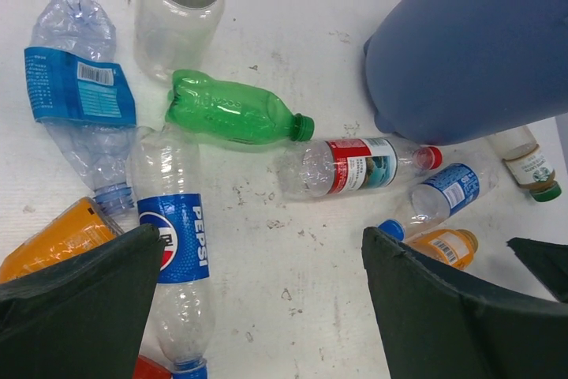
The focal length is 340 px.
left or right from the gripper to the green bottle: left
the green bottle approach depth from the gripper tips: 19 centimeters
